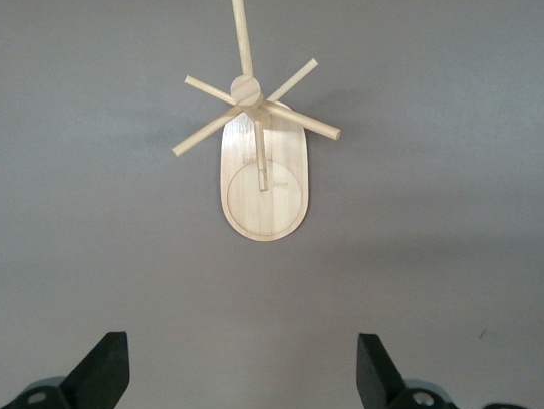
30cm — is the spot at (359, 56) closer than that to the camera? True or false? False
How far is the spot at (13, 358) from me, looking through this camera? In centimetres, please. 67.1cm
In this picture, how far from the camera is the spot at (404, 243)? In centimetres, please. 62.5cm
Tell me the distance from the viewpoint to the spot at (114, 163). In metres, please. 0.623m
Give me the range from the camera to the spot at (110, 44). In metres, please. 0.600m
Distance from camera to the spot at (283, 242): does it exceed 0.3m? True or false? True
